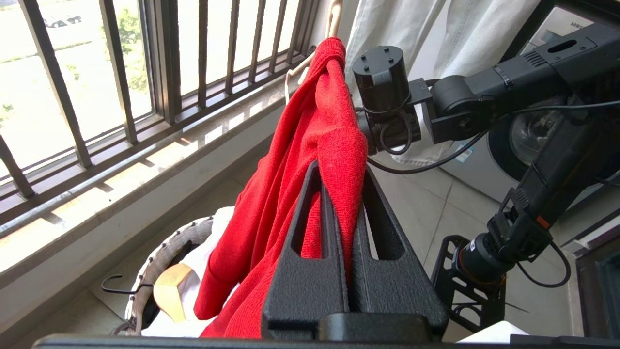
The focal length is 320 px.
Farther one, the surface at 451,98 or the surface at 199,163?
the surface at 199,163
i need the depth for the surface at 570,169
Give it in cm.
44 centimetres
Is the surface at 540,310 nearer than 80 centimetres to the camera or not?
no
Using depth, how far is the surface at 451,98 from the surface at 120,57 (cm)?
72 centimetres
